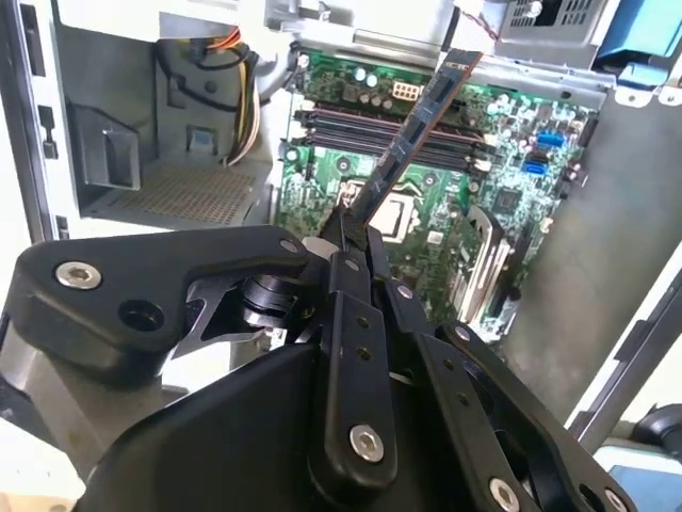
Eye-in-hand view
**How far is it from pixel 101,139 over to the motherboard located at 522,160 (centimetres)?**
30.9

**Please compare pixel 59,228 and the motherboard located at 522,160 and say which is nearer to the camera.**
pixel 59,228

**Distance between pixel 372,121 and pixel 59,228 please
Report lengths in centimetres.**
21.8

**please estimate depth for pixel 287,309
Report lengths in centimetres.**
11.1

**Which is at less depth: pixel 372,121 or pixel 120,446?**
pixel 120,446

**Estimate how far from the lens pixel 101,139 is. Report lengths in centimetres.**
20.4

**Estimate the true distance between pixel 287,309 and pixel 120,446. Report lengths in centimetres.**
6.0

